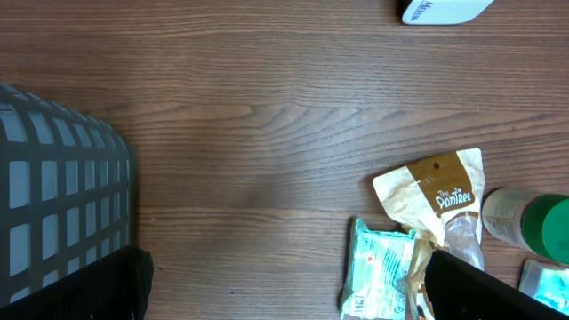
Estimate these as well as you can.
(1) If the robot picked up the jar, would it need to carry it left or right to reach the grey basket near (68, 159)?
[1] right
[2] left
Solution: [2] left
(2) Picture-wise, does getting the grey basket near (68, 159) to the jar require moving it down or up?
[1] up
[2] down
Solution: [2] down
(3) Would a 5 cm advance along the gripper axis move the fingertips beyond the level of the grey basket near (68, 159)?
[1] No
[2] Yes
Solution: [1] No
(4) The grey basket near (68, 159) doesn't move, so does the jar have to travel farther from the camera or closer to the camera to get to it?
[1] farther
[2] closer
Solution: [2] closer
